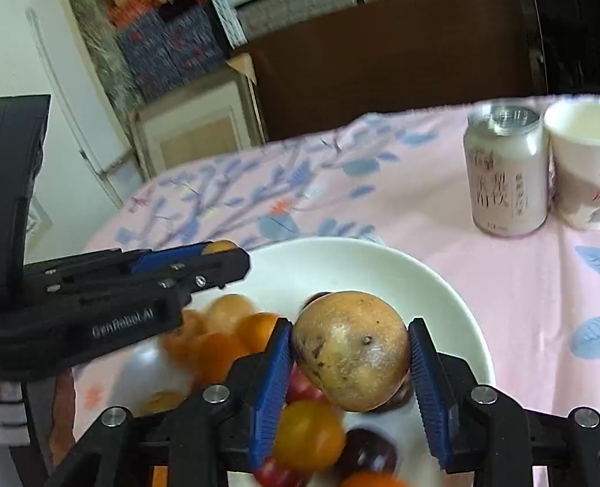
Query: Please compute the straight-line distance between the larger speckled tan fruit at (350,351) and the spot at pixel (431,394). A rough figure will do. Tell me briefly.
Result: roughly 3cm
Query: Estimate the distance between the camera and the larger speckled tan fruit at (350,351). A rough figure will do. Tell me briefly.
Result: Around 10cm.
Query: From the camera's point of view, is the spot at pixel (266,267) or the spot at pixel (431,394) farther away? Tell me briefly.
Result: I'd go with the spot at pixel (266,267).
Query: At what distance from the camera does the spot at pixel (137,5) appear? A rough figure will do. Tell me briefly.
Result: About 112cm from the camera.
